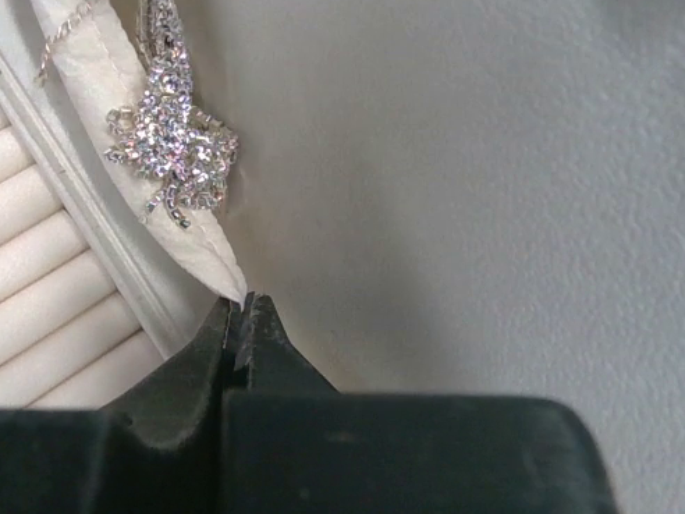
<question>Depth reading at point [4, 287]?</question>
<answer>From the viewpoint of this photo, point [4, 287] is 15.1 cm away.</answer>
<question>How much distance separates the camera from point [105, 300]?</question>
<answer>Point [105, 300] appears at a camera distance of 15.9 cm.</answer>
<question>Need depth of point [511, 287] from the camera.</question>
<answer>The camera depth at point [511, 287] is 9.8 cm.</answer>
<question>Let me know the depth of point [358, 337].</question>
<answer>Point [358, 337] lies at roughly 13.2 cm from the camera.</answer>
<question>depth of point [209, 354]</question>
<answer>Measured from the camera, point [209, 354] is 10.1 cm away.</answer>
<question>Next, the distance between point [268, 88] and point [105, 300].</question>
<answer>Point [268, 88] and point [105, 300] sit about 8.1 cm from each other.</answer>
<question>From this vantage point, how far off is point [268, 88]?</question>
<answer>The depth of point [268, 88] is 11.3 cm.</answer>
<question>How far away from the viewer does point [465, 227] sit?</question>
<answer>Point [465, 227] has a depth from the camera of 9.9 cm.</answer>
